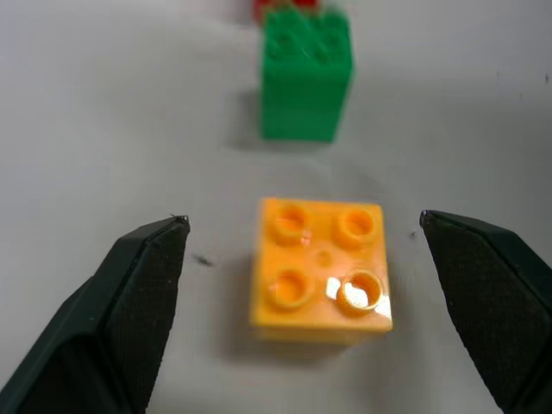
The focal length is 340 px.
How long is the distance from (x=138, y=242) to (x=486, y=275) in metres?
0.075

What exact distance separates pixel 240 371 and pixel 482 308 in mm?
66

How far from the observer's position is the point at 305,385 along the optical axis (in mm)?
99

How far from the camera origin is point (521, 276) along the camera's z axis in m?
0.063

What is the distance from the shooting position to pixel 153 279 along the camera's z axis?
7.5 cm

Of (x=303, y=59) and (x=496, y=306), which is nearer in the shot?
(x=496, y=306)

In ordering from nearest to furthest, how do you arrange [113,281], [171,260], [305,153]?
[113,281]
[171,260]
[305,153]

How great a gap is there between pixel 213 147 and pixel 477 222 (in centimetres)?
10.0

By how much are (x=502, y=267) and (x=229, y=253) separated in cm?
7.8

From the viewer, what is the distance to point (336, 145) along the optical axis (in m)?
0.140

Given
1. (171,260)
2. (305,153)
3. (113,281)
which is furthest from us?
(305,153)

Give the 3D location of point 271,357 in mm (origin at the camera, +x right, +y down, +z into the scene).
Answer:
(-1, 45, 101)

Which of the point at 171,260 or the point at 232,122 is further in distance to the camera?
the point at 232,122

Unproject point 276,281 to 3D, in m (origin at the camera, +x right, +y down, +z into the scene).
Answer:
(0.000, 0.018, 0.085)

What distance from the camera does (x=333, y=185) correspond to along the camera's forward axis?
0.432ft

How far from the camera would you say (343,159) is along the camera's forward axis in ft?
0.451

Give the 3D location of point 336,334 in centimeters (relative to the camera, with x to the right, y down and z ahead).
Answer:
(1.6, 3.4, 9.1)

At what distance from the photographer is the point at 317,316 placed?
3.26 inches

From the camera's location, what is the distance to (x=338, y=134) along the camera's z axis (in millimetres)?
142

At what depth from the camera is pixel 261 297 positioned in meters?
0.084

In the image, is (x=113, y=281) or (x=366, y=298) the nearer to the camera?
(x=113, y=281)

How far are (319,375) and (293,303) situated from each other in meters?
0.034

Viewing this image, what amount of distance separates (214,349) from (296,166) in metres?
0.073
